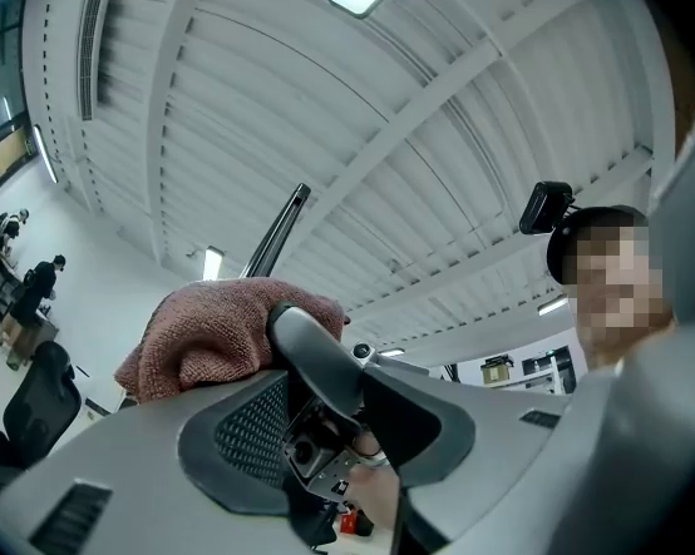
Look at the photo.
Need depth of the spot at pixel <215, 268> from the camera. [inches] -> 71.3
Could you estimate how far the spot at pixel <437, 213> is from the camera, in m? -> 1.470
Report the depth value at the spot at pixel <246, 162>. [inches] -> 49.0
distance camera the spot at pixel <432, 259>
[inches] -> 74.7
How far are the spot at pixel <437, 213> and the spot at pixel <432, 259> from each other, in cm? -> 56.4
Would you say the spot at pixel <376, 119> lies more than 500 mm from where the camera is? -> Yes.
